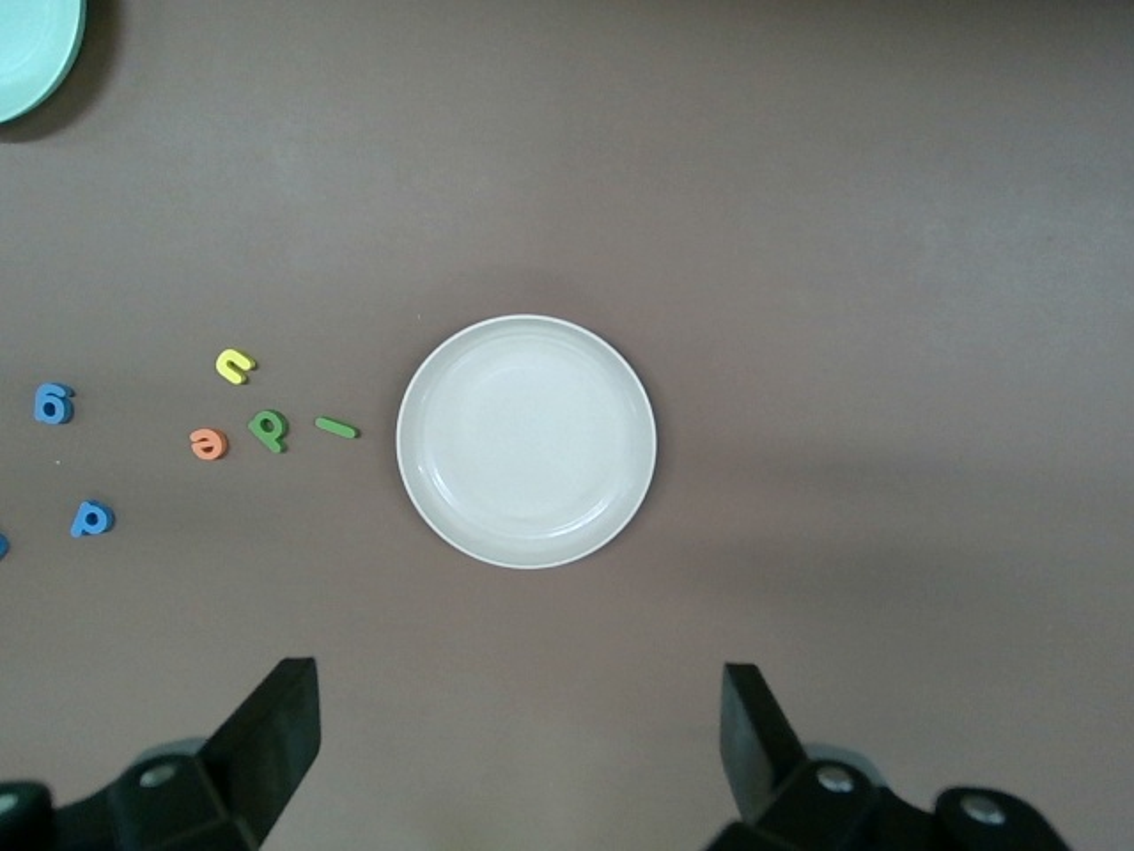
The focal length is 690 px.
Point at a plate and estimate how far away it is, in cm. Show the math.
Pixel: (525, 421)
Opposite edges: (397, 442), (654, 442)
Size in the image = 654 - 397 = 257 px
True size ~ 19.7 cm
Distance = focal length * true size / size in the image = 690 * 19.7 / 257 = 52.9 cm
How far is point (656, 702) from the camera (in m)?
0.58
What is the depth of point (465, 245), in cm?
52.3
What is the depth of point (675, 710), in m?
0.59
